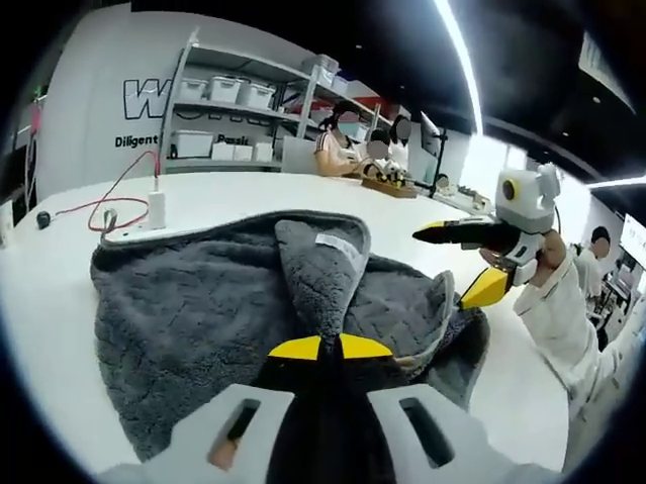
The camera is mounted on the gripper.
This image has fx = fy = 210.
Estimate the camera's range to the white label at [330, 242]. 8.1in.
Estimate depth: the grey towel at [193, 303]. 5.9in.
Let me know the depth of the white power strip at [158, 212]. 9.8in.
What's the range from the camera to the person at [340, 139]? 56.9in.
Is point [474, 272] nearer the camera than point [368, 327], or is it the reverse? Point [368, 327].
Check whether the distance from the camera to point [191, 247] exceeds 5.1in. Yes.
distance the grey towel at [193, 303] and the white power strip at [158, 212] 7.7in.
